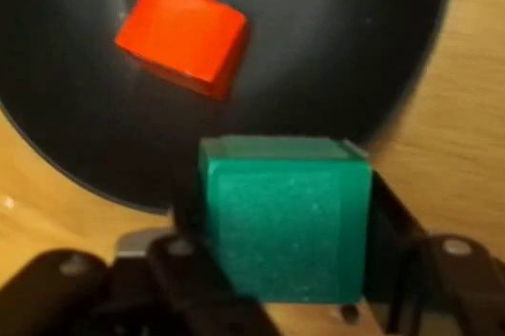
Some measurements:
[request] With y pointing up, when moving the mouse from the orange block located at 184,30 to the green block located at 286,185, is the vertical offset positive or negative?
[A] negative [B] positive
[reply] [A]
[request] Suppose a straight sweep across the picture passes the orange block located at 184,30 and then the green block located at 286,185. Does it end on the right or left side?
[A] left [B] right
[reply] [B]
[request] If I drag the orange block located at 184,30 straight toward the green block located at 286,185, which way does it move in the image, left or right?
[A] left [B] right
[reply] [B]
